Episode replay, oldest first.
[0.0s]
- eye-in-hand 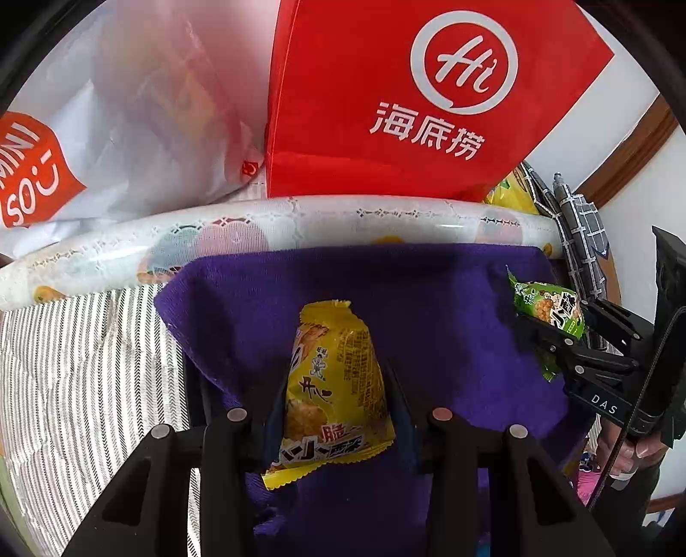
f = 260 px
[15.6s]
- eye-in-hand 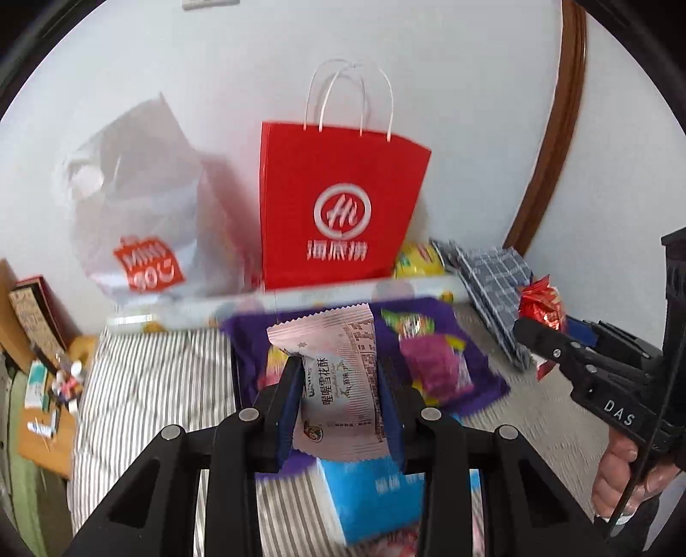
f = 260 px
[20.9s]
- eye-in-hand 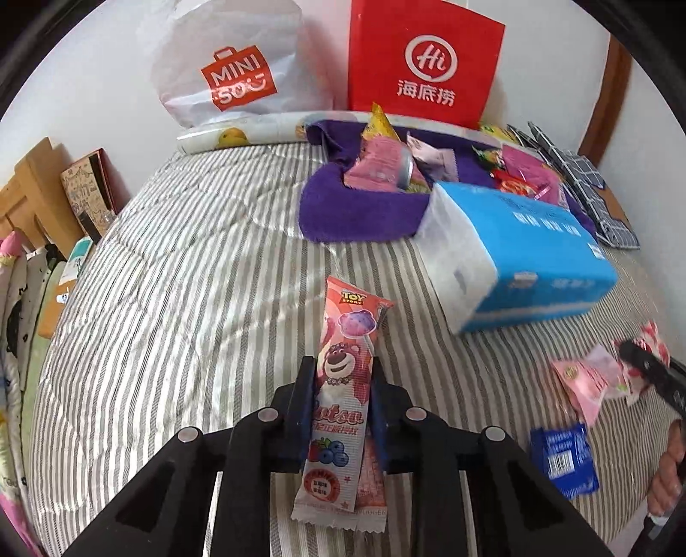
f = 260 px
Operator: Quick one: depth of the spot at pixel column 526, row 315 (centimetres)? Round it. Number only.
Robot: 14
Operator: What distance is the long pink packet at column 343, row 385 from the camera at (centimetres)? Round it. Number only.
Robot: 10
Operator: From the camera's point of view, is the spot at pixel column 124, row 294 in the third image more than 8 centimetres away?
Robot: yep
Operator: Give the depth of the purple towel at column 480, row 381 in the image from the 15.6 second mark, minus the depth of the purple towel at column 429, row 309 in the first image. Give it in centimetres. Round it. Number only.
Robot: 13
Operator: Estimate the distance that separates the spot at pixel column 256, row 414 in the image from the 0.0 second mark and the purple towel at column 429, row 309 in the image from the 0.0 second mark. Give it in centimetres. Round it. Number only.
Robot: 15
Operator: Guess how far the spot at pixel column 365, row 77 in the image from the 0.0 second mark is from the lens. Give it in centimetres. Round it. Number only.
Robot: 11
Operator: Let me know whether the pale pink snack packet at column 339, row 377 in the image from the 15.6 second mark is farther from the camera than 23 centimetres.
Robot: nope
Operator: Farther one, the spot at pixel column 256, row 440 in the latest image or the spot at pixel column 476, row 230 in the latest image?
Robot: spot at pixel column 476, row 230 in the latest image
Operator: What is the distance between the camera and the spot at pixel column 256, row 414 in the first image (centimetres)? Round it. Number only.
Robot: 7
